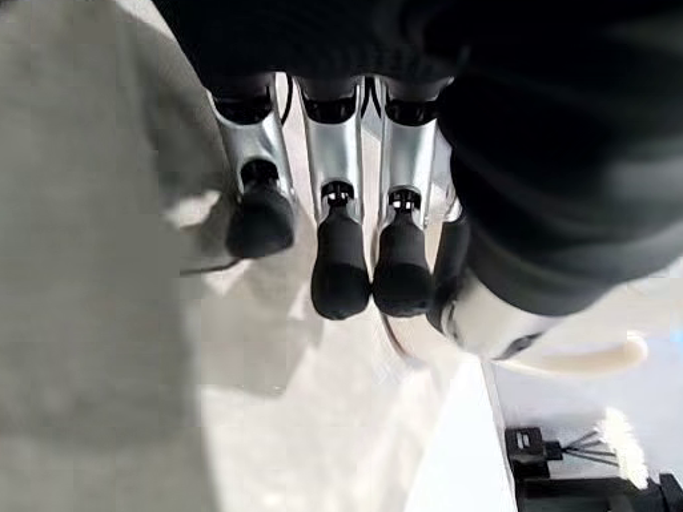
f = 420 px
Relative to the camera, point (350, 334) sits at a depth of 186 millimeters.
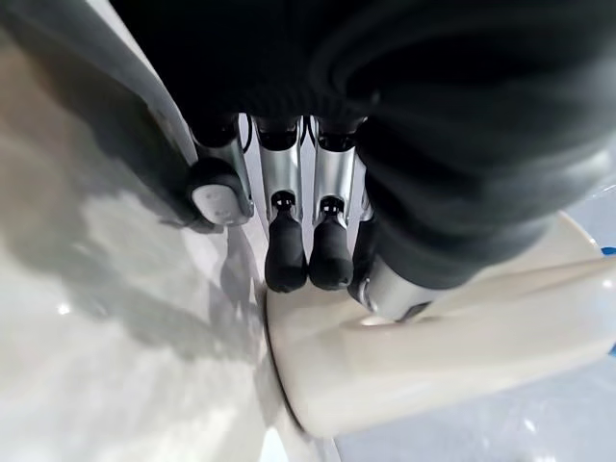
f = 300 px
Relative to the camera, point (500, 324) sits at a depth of 147 millimeters.
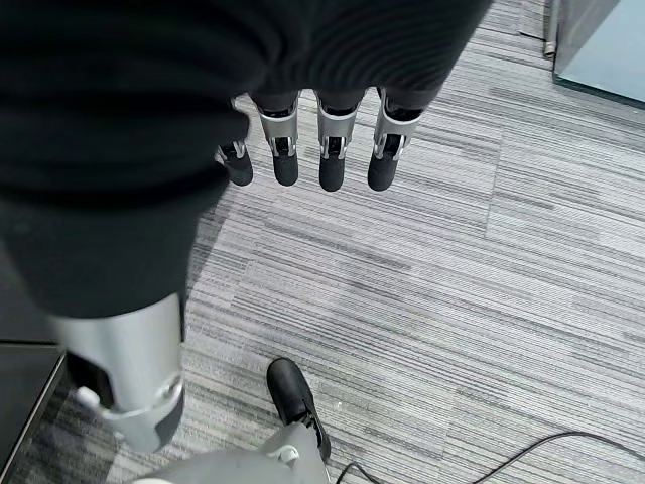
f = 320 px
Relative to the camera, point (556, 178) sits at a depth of 689 millimeters.
